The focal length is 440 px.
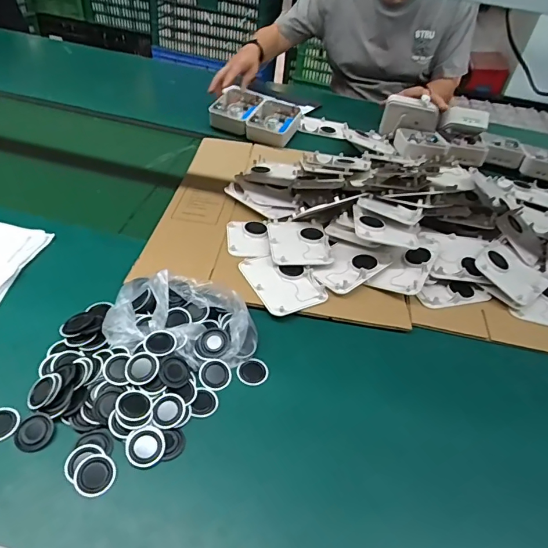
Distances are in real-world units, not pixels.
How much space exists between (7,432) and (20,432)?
12 millimetres

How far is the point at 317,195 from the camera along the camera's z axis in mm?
831

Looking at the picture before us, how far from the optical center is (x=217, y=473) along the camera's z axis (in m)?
0.480

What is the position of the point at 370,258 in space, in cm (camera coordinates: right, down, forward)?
(15.2, -2.5, 68.7)

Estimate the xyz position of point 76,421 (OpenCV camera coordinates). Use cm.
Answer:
(-21.6, 16.1, 47.9)

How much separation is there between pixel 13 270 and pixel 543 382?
2.507 ft

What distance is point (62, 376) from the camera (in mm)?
500

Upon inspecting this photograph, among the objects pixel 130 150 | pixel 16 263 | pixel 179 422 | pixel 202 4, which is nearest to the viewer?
pixel 179 422

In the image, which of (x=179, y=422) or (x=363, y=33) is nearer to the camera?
(x=179, y=422)

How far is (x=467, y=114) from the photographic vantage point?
3.359 ft

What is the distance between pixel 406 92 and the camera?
3.564 ft

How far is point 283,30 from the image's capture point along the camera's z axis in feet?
4.155

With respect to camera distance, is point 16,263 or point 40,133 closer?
point 16,263

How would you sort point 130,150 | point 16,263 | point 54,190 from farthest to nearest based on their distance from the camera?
point 130,150
point 54,190
point 16,263

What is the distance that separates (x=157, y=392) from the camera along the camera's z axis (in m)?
0.508

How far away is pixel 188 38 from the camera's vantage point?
2.450 m

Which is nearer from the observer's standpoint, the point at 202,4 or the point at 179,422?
the point at 179,422

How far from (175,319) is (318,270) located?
0.764 ft

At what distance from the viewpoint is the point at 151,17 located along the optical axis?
8.134ft

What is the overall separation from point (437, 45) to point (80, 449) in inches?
52.71

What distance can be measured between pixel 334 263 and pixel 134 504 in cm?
43.0

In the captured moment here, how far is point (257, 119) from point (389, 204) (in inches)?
17.42

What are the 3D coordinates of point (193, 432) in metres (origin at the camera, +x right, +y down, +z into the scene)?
(-0.090, 0.179, 0.492)
